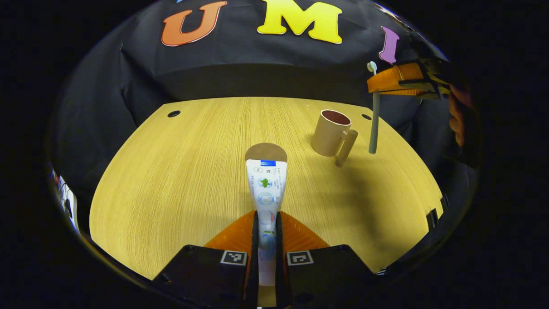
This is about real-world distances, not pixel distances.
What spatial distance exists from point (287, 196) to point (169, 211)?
0.212 m

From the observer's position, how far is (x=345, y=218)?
0.211 m

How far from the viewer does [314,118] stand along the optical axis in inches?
18.26

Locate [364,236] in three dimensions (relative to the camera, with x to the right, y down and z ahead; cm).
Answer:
(16.3, 16.5, 18.1)

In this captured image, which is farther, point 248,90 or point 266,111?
point 248,90

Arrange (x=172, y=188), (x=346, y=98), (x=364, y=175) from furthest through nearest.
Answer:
(x=346, y=98), (x=364, y=175), (x=172, y=188)

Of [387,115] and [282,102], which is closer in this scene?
[282,102]

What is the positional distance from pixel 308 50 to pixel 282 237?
0.639 meters

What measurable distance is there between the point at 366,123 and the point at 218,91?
2.036ft

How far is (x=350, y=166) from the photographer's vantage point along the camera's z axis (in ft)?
1.009

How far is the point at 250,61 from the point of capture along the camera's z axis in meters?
0.435

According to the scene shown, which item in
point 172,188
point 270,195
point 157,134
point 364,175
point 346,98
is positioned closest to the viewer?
point 270,195

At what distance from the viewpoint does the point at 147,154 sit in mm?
269

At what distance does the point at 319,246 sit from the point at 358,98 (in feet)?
2.518

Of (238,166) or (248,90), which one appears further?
(248,90)

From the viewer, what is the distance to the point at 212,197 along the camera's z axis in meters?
0.222

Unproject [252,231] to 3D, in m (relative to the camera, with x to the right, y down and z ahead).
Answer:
(-0.017, 0.070, 0.100)

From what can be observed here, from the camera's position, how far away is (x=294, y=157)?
314mm

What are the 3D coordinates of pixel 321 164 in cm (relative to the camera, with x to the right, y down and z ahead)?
(10.3, 2.3, 30.6)

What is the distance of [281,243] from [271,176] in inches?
2.95

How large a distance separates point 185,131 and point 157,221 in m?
0.282

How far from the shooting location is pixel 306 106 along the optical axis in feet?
1.731

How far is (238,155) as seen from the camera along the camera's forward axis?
30.4 cm
